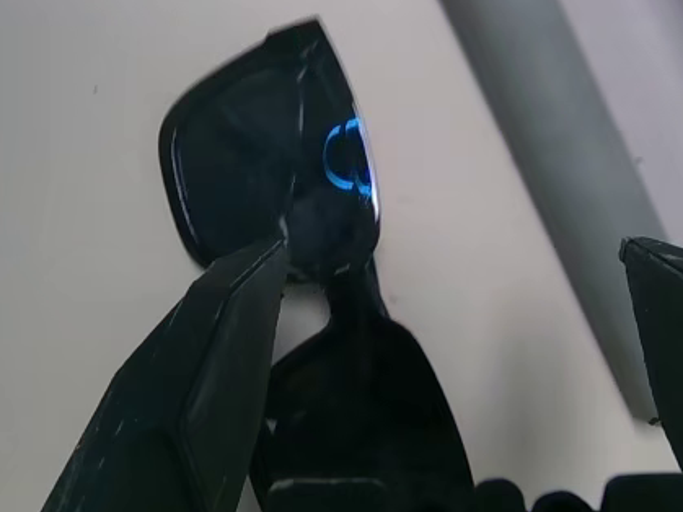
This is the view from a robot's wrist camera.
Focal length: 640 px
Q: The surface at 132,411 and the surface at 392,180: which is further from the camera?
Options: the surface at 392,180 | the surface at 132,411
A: the surface at 392,180
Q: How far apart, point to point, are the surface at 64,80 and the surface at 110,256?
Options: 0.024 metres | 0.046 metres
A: 0.046 metres
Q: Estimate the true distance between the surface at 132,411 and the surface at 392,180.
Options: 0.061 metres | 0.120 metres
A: 0.120 metres
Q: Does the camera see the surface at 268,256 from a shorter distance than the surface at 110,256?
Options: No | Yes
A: Yes
